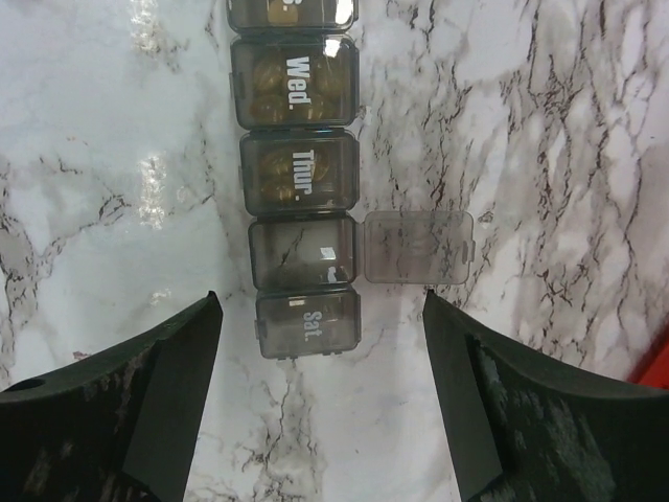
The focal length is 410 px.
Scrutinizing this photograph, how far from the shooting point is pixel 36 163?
0.483 ft

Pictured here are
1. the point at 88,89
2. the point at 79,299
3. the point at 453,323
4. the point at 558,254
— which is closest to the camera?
the point at 453,323

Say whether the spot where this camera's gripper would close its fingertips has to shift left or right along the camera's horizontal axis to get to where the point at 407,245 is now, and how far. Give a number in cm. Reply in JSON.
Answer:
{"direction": "right", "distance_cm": 3.6}

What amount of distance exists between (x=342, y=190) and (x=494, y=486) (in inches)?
3.81

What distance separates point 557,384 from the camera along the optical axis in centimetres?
7.1

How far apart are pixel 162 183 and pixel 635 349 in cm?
24.1

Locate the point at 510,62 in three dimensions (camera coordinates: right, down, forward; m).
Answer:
(0.066, -0.073, 0.156)

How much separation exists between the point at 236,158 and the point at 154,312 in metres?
0.074

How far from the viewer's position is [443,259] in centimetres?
18.0

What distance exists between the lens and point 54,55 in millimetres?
137

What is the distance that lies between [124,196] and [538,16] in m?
0.170

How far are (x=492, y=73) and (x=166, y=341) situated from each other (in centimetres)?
14.8

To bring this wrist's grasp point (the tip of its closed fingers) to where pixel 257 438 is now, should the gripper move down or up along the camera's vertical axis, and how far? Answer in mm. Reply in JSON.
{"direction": "down", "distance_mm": 71}

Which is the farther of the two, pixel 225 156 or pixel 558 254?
pixel 558 254

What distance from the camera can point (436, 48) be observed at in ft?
0.496

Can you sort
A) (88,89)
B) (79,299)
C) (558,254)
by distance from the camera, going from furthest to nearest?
(558,254) → (79,299) → (88,89)

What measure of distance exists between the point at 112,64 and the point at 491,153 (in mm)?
145

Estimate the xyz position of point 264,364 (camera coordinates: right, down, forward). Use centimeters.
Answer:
(-3.3, 5.1, 18.7)

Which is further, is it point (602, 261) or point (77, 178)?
point (602, 261)

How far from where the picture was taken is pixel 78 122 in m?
0.145

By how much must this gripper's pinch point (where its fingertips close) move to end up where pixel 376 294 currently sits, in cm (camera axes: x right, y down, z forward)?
(2.3, -0.1, 3.3)

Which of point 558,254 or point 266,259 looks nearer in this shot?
point 266,259

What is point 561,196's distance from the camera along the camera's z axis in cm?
17.7

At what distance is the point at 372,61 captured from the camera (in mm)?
150

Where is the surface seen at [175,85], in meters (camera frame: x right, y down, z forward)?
(-0.058, -0.060, 0.145)

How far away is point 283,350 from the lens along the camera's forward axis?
0.159 metres

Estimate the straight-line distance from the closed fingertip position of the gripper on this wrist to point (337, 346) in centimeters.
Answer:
2.4
